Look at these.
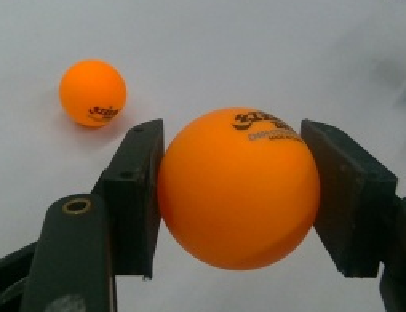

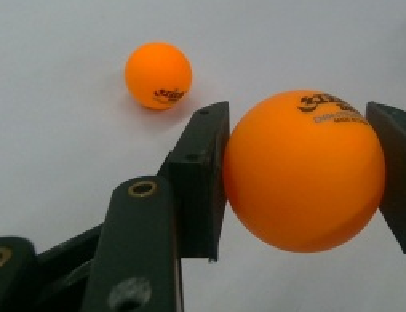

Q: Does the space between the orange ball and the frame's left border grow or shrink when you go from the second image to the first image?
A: shrink
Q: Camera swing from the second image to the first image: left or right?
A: right
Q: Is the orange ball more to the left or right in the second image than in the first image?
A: right
